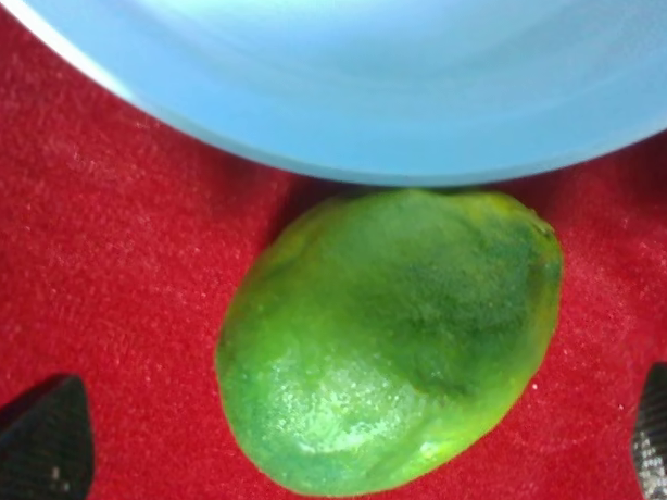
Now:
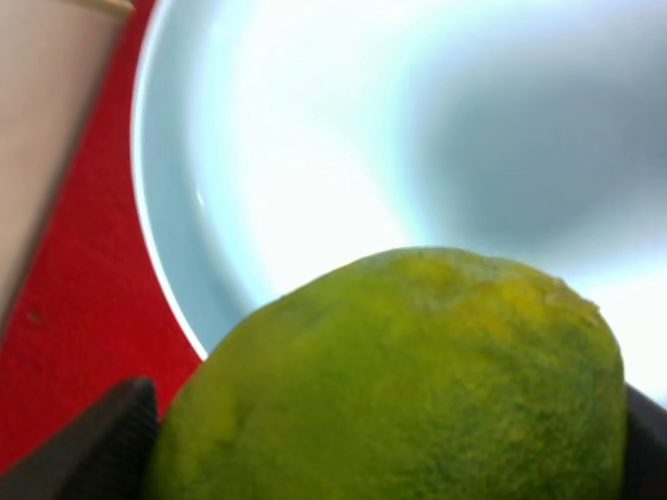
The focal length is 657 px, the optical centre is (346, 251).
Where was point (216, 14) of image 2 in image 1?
out of view
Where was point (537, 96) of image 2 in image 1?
out of view
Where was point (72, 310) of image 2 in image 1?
out of view
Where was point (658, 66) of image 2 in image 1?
out of view
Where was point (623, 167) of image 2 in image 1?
out of view
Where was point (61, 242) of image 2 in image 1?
out of view
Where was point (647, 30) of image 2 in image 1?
out of view
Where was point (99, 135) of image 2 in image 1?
out of view
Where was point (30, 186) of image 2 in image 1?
out of view
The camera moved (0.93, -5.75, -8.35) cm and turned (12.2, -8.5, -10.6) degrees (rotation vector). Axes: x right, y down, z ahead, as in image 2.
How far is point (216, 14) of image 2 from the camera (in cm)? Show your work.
Match in image 1: out of view, so can't triangulate
Depth by eye ≈ 21.9 cm
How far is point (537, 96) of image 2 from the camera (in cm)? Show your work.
Match in image 1: out of view, so can't triangulate
Depth by eye ≈ 21.4 cm
